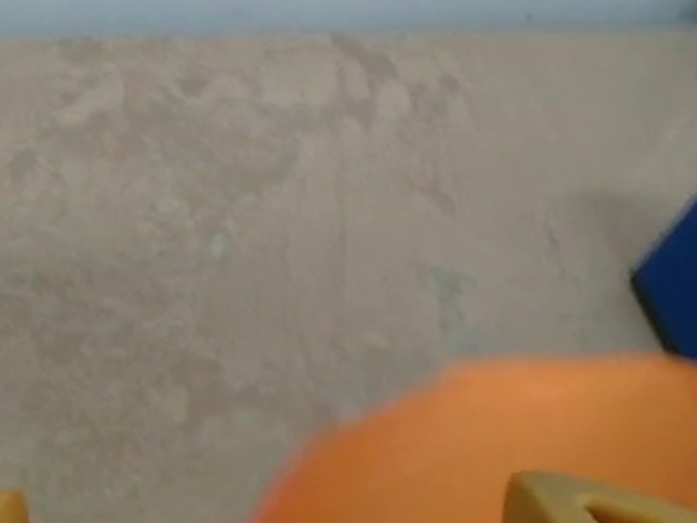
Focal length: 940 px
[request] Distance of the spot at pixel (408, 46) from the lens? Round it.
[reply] The depth is 60 cm.
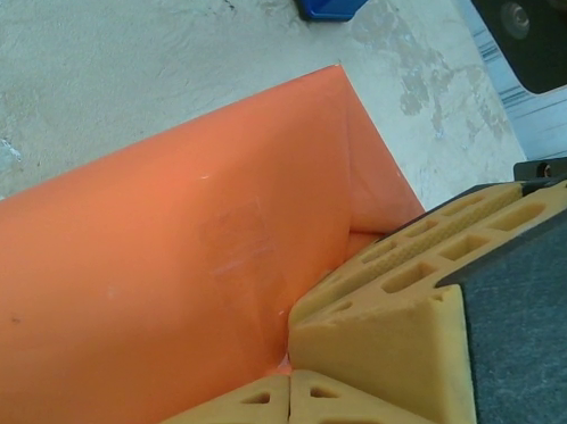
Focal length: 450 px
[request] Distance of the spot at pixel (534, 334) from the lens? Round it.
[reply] The depth is 7 cm.
